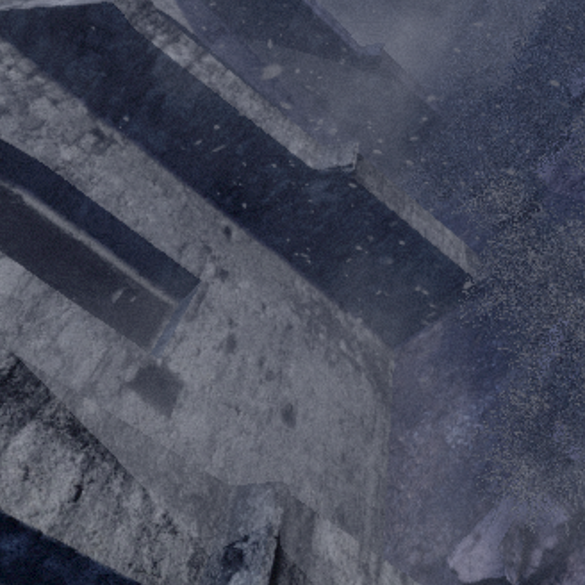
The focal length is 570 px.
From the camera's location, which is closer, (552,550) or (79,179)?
(552,550)

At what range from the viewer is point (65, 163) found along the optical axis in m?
5.29

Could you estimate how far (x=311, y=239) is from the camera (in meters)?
6.60

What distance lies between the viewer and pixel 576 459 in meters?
3.90

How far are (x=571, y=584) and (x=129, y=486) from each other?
293cm

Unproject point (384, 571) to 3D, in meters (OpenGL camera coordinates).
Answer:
(0.50, -1.49, -3.33)

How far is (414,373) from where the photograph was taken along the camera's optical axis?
672 centimetres

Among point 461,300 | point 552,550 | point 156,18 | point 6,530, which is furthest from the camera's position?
point 461,300

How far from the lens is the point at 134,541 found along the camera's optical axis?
2749 mm

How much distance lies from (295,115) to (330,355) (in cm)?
448

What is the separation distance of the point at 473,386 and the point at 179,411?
114 inches

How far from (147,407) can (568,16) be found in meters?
8.36

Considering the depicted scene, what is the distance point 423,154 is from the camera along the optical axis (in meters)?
9.52

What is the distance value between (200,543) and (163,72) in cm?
440

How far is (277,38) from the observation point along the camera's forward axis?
9.23 m

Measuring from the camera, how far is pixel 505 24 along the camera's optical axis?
34.9ft

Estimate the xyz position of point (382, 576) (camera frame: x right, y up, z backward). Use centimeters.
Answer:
(49, -151, -330)

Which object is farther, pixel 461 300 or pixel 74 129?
pixel 461 300

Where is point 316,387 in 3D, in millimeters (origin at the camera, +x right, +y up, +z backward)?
(247, -944, -6025)

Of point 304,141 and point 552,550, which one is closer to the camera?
point 552,550

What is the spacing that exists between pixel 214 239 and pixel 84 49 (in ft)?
7.71

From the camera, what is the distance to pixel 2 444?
2.59 meters

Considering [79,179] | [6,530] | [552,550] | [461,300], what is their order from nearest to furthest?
[6,530] → [552,550] → [79,179] → [461,300]
